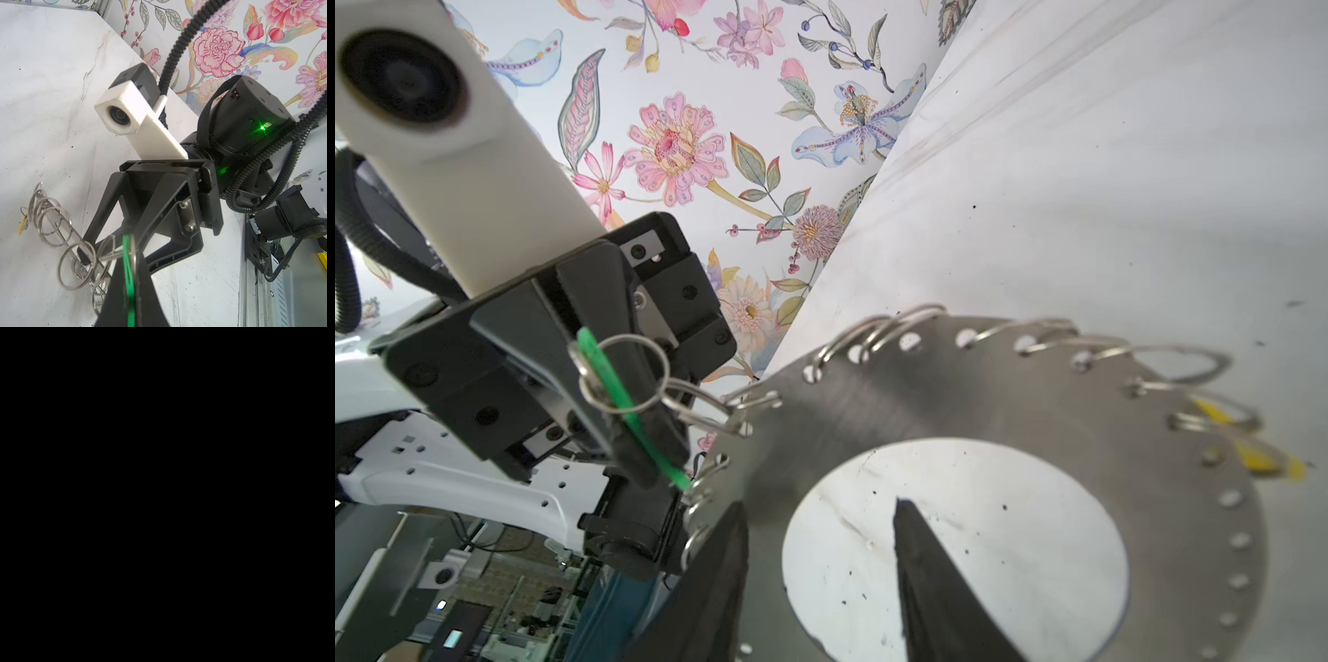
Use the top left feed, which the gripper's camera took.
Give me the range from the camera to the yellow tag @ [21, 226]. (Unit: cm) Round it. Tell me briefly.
18 cm from the camera.
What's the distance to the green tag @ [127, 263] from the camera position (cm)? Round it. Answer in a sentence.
I'd estimate 8 cm.
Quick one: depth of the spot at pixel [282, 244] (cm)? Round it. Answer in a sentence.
The spot at pixel [282, 244] sits about 55 cm away.
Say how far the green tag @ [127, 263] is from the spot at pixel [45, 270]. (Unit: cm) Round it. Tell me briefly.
16 cm or so.
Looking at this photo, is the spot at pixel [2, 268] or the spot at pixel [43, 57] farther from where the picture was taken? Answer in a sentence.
That's the spot at pixel [43, 57].
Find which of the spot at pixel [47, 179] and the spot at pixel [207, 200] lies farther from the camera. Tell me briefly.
Farther: the spot at pixel [47, 179]
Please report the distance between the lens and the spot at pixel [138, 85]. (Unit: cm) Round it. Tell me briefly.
Around 13 cm.
